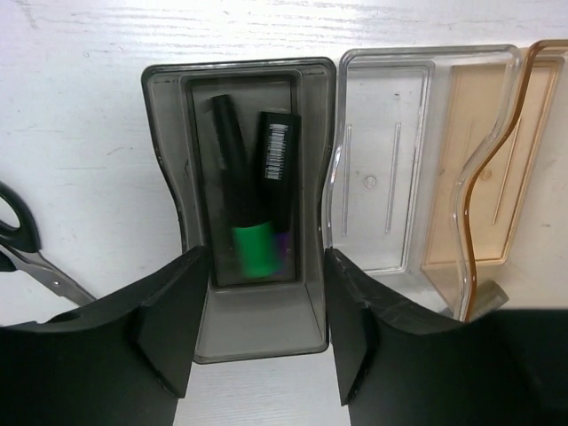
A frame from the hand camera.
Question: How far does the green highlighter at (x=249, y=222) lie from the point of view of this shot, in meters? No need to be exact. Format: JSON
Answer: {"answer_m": 0.21}

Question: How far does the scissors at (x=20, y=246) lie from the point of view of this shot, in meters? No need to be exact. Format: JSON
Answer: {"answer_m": 0.22}

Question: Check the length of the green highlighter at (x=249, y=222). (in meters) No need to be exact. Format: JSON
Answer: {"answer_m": 0.11}

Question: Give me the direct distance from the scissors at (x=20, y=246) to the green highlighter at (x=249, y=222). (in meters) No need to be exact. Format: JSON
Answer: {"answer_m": 0.15}

